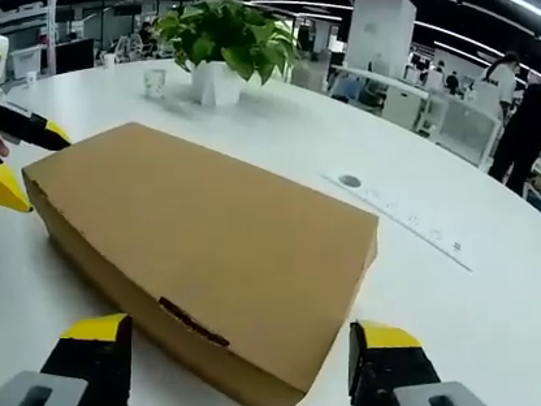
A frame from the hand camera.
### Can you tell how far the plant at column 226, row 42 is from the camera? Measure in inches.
22.6 in.

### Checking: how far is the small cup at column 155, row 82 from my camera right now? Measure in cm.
70.0 cm.

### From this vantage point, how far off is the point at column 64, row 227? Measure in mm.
162 mm.

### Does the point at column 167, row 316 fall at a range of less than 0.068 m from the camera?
No.

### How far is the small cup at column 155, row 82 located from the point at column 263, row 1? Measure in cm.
635.6 cm.

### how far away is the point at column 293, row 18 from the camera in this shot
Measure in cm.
532.3 cm.

